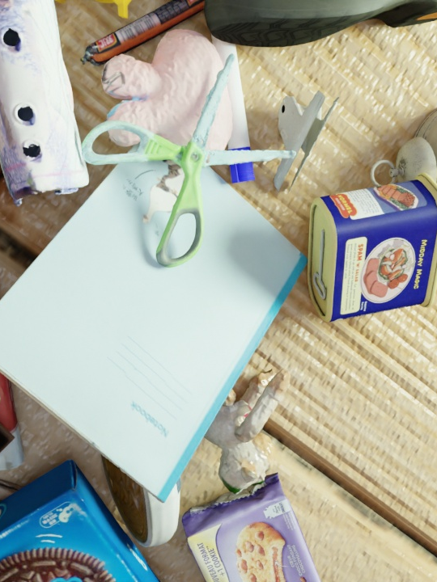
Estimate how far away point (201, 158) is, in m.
0.55
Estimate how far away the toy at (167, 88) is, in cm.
58.8
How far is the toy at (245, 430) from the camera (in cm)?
61.0
